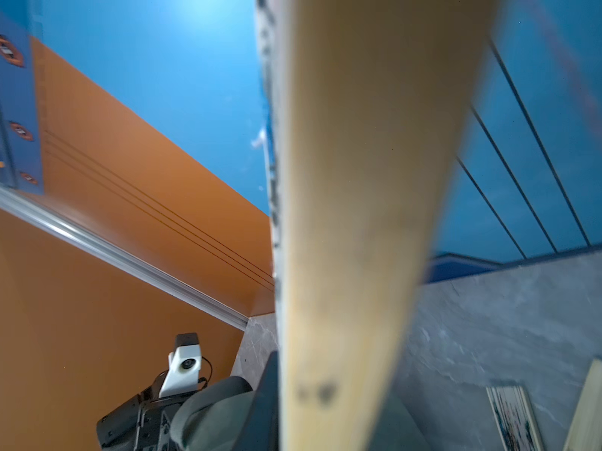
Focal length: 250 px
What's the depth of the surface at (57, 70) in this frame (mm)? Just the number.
373
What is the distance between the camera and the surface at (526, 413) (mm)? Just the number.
333
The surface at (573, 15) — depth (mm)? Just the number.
209
